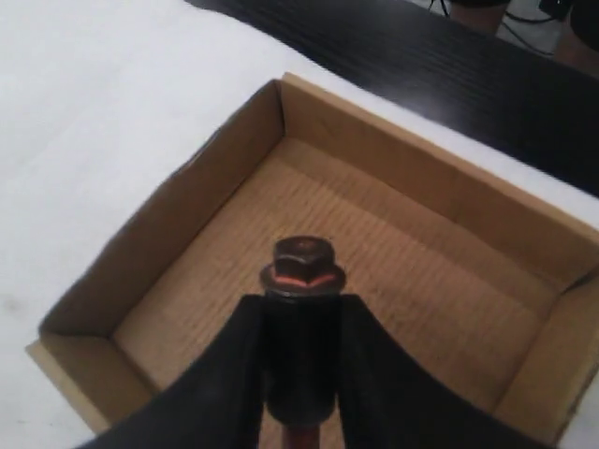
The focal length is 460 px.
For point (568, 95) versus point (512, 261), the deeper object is point (568, 95).
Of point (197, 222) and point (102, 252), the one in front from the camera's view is point (102, 252).
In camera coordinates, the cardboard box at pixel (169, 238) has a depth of 21.3cm.
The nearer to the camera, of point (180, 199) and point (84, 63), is point (180, 199).
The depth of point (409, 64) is 26.4cm.
